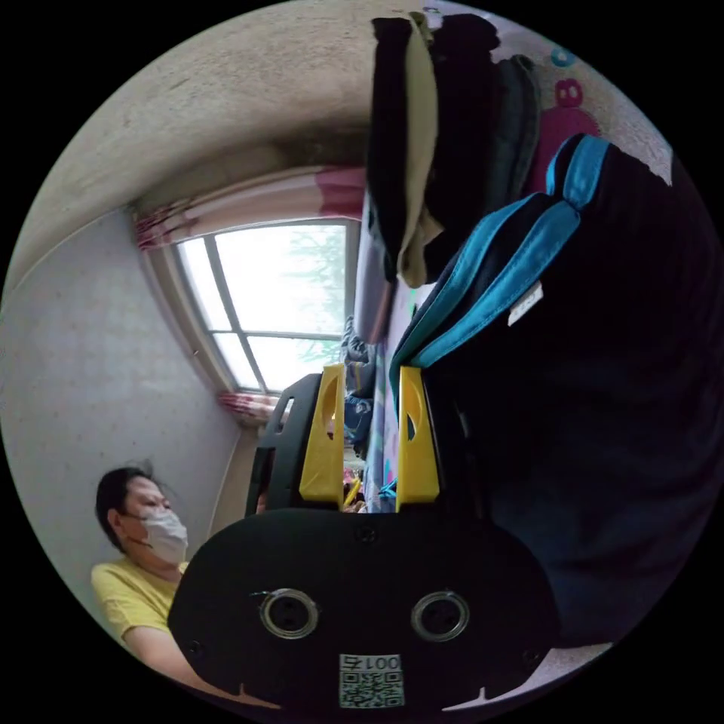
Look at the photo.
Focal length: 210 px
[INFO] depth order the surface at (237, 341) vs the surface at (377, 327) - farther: The surface at (237, 341).
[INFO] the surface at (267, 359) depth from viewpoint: 2.73 meters.
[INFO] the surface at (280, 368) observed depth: 2.90 meters.
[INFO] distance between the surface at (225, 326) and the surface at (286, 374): 1.13 meters.
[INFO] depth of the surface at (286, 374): 3.02 meters.
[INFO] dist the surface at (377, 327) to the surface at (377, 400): 0.50 meters.
